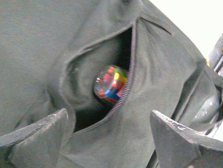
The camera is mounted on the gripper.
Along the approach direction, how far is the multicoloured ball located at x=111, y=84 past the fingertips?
About 1.9 inches
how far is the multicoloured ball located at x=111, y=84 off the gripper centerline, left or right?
Right: 0.2 inches
